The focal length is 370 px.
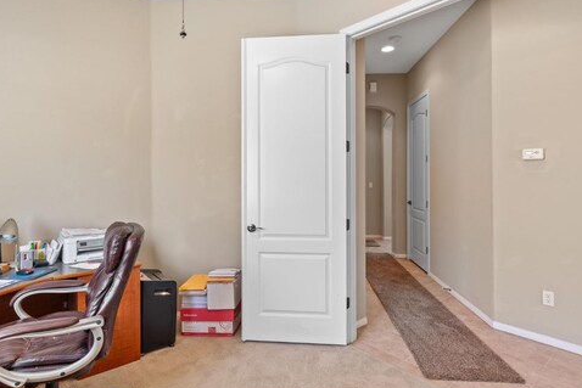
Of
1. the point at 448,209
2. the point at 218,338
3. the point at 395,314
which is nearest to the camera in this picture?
the point at 218,338

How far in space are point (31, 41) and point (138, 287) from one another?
1.98 m

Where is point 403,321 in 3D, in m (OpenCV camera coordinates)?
(0.99, 1.12, 3.30)

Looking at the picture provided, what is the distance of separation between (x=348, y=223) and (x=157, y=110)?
2011 millimetres

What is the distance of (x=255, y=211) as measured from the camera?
2853 millimetres

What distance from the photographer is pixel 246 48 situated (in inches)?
111

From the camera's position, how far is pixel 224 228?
336 cm

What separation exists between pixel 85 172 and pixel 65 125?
393mm

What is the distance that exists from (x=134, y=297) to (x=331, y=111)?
1932 millimetres

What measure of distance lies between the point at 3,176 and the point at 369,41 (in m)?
3.82

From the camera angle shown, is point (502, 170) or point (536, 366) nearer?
point (536, 366)

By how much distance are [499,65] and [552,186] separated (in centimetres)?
107

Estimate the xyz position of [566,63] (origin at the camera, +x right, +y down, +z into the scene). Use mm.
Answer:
(2003, -952, 2647)

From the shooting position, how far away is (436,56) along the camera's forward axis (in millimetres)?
4360

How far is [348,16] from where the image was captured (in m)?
2.73

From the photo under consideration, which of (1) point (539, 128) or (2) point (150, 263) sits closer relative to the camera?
(1) point (539, 128)

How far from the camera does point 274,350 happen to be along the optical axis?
9.00 feet

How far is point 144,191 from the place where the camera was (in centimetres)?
331

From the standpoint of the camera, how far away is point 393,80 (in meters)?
5.76

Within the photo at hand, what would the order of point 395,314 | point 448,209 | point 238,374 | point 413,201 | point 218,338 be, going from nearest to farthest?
point 238,374 → point 218,338 → point 395,314 → point 448,209 → point 413,201

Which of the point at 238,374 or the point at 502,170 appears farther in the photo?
the point at 502,170

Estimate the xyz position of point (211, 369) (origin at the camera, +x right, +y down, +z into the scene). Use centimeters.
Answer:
(-53, 115, 248)

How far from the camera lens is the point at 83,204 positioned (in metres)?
2.95
